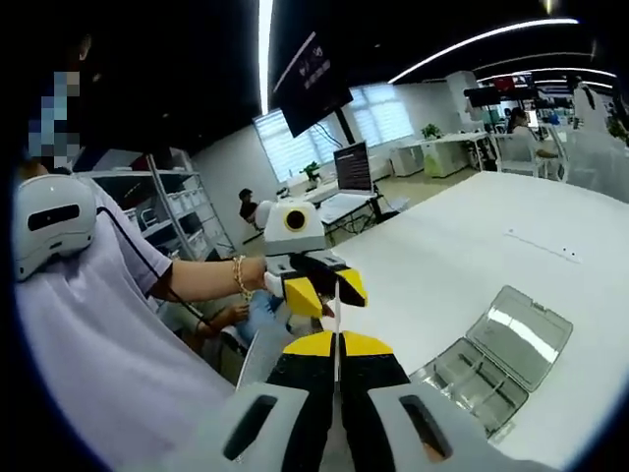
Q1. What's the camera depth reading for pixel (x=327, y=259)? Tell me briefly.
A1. The range from the camera to pixel (x=327, y=259) is 24 centimetres.

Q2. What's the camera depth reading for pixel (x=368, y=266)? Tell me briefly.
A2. The range from the camera to pixel (x=368, y=266) is 62 centimetres.

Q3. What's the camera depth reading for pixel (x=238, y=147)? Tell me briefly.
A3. The range from the camera to pixel (x=238, y=147) is 387 centimetres.

